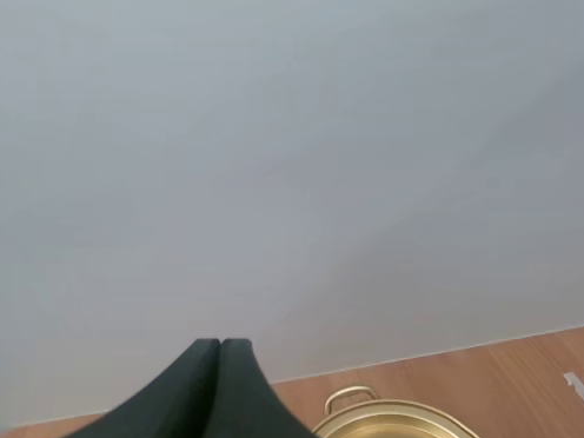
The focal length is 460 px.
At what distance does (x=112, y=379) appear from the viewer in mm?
496

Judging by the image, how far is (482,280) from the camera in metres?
0.489

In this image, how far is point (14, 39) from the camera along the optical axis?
321 mm

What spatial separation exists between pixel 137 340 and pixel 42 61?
0.930 feet

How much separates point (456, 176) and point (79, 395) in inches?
18.37

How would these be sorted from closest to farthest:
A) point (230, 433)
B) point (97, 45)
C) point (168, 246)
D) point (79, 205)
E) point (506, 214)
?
point (230, 433)
point (97, 45)
point (79, 205)
point (168, 246)
point (506, 214)

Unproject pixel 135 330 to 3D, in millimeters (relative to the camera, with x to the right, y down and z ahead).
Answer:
(-163, 116, 465)

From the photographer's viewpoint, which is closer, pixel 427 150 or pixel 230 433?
pixel 230 433

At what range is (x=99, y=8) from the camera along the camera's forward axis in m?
0.320

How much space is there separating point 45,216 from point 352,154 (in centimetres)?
27.2

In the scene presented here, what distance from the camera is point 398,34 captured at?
14.02 inches

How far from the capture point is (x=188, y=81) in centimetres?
35.1

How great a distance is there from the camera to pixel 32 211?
386mm

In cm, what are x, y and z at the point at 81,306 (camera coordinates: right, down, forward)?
(-20.9, 8.7, 44.2)

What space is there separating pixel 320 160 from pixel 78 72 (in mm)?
202

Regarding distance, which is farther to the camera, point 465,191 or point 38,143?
point 465,191

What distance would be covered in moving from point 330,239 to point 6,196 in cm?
28.8

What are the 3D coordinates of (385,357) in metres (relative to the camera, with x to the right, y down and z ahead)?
(0.109, 0.161, 0.530)

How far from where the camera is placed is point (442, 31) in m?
0.359

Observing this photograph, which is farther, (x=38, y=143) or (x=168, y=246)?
(x=168, y=246)

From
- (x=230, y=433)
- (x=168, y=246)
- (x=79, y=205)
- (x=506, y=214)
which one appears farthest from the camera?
(x=506, y=214)

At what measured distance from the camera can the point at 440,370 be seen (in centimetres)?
51.4

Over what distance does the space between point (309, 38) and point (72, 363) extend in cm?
40.5
